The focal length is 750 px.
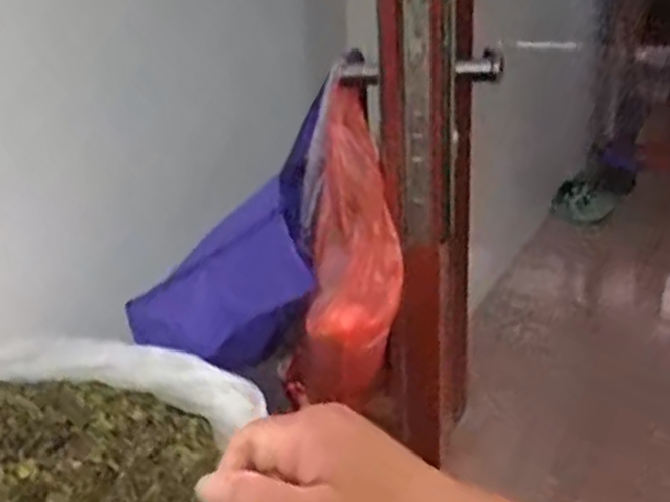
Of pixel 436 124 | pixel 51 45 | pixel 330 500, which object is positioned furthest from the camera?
pixel 51 45

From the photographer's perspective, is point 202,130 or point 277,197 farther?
point 202,130

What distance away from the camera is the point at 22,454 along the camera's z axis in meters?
0.432

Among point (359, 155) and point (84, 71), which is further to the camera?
point (84, 71)

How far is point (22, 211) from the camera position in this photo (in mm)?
1366

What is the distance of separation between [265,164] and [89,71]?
0.337 meters

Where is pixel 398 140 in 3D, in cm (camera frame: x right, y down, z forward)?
(5.9, -10.3, 69.7)

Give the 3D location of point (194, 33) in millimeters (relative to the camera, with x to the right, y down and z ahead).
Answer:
(-228, -353, 1220)

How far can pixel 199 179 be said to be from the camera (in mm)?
1355

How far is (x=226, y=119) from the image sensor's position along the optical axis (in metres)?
1.274

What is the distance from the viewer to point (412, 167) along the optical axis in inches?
27.81

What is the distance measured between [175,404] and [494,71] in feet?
1.363

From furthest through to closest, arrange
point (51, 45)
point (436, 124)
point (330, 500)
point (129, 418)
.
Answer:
point (51, 45), point (436, 124), point (129, 418), point (330, 500)

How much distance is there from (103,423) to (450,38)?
17.38 inches

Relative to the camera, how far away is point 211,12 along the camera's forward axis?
1.188m

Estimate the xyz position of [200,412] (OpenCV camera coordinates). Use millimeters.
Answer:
(-91, 110, 509)

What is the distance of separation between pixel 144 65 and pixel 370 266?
0.737 meters

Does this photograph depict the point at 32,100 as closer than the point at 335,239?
No

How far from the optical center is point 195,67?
1.243 meters

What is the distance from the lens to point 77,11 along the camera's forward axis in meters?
1.262

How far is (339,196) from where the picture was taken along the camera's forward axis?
2.416 ft

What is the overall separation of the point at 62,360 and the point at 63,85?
88.9 centimetres

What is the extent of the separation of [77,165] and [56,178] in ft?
0.156
